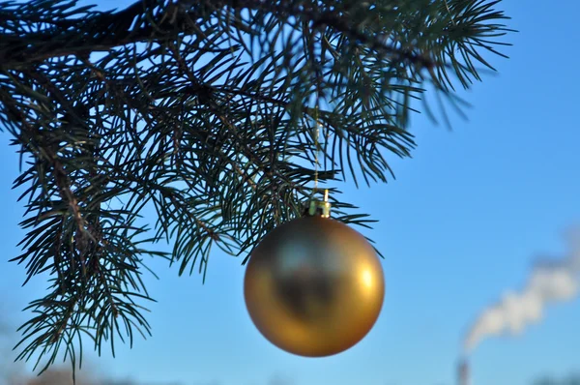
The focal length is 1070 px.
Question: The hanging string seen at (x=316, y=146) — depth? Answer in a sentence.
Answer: Measured from the camera, the hanging string seen at (x=316, y=146) is 49.7 centimeters away.

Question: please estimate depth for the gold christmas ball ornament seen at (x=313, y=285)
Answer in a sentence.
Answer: The gold christmas ball ornament seen at (x=313, y=285) sits 44.5 centimeters from the camera.

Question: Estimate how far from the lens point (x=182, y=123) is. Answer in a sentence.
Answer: The photo places point (x=182, y=123) at a depth of 54.5 centimeters.

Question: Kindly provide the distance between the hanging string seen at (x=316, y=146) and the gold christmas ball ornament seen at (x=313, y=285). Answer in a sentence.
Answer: distance from the hanging string seen at (x=316, y=146) to the gold christmas ball ornament seen at (x=313, y=285) is roughly 7.9 centimeters

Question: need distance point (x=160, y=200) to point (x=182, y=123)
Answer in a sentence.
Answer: Going straight from point (x=160, y=200) to point (x=182, y=123) covers 5.3 centimeters.

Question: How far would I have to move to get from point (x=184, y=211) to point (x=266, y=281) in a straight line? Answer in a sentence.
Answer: The distance from point (x=184, y=211) to point (x=266, y=281) is 14.7 centimeters.

